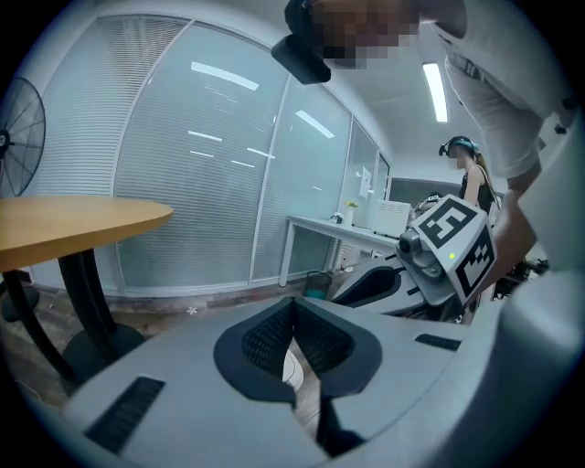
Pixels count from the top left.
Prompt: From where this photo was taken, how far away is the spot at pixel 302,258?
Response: 1542 millimeters.

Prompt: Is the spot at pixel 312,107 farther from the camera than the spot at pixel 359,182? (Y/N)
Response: N.

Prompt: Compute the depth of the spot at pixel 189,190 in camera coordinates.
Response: 771 millimeters.

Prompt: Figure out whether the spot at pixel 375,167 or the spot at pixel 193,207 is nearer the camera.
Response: The spot at pixel 193,207.

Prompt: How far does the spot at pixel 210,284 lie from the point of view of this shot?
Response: 1013 millimeters.

